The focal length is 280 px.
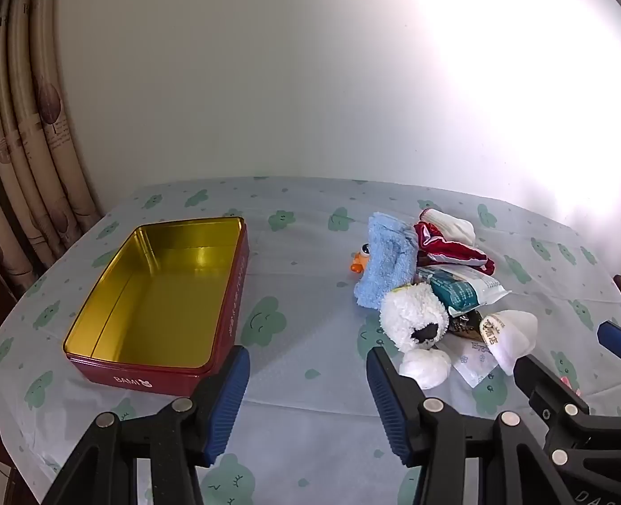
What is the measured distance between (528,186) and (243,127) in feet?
2.105

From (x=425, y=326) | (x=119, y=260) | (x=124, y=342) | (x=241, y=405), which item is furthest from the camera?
(x=119, y=260)

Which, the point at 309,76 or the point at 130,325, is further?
the point at 309,76

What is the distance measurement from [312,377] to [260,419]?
0.201 ft

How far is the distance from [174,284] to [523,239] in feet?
1.993

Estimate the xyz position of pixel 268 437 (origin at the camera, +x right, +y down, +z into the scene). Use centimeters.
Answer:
(-3.4, 14.8, 18.3)

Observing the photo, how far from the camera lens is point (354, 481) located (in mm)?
152

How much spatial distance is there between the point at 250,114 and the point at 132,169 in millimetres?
392

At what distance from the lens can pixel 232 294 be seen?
263mm

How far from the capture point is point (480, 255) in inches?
10.92

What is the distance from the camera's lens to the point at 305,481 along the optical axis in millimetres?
152

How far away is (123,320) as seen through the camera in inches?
11.17

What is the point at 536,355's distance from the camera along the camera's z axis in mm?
224

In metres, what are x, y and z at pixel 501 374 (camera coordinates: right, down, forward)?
(0.202, 0.122, 0.216)

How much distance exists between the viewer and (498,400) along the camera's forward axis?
19.3cm

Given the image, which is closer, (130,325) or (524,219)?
(130,325)

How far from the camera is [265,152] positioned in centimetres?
55.5

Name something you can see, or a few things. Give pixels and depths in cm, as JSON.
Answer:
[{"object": "open red tin", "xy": [159, 299], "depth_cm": 31.8}]
